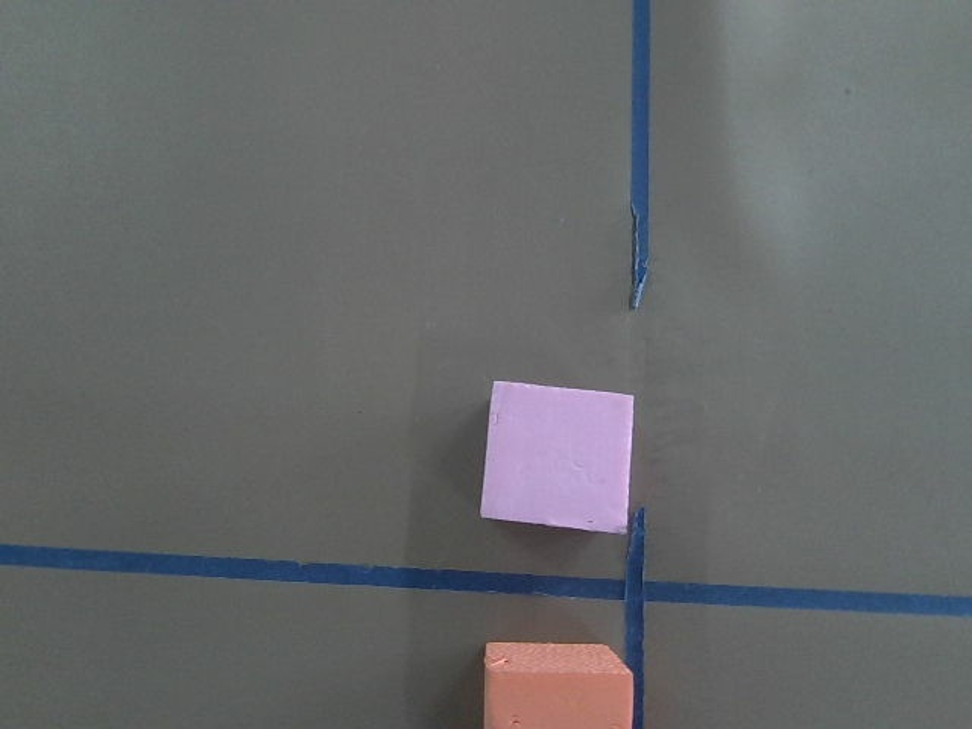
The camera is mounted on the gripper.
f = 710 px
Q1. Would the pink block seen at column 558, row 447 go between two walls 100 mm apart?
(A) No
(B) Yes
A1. B

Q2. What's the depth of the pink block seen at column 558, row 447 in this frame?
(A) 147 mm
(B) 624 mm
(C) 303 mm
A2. C

